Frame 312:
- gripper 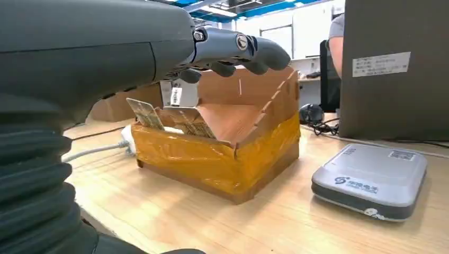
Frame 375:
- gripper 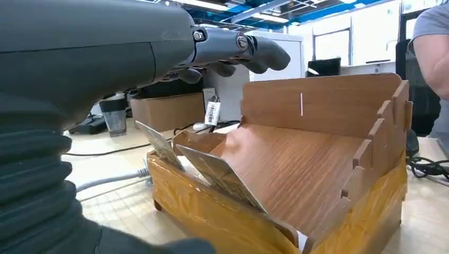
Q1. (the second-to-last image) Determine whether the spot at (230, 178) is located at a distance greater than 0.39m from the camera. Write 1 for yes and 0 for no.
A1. 0

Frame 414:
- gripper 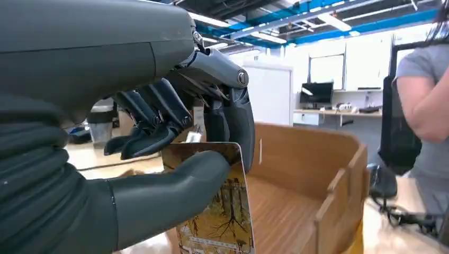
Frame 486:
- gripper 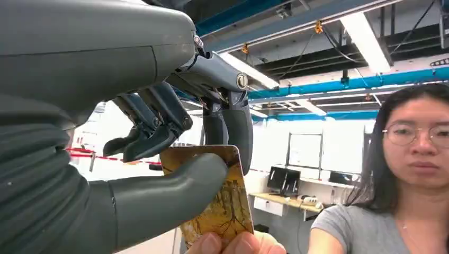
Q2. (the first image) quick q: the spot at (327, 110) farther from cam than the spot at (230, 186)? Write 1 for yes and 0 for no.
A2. 1

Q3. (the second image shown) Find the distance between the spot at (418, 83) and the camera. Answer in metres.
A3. The spot at (418, 83) sits about 0.905m away.

